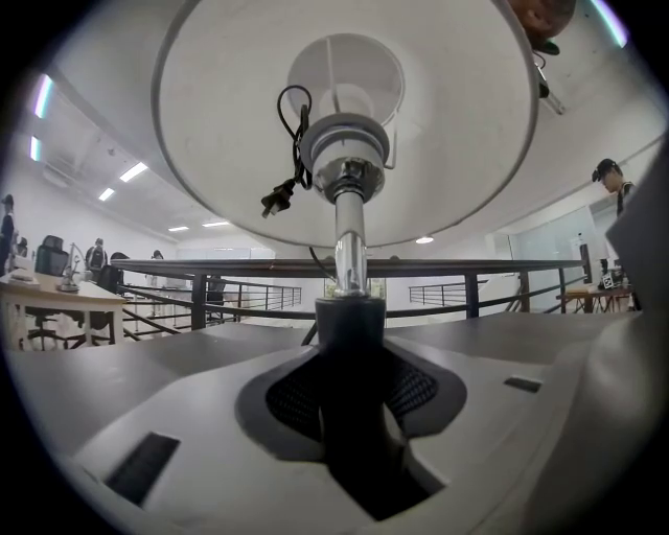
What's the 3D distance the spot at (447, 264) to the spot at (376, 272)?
35.1 centimeters

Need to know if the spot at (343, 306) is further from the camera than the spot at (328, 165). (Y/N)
N

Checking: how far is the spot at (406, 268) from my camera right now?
67.3 centimeters

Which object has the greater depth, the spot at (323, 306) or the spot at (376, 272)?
the spot at (376, 272)

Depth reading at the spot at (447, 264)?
66.4 centimeters

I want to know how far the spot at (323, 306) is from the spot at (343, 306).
1.3 centimeters

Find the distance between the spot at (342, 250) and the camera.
10.2 centimeters

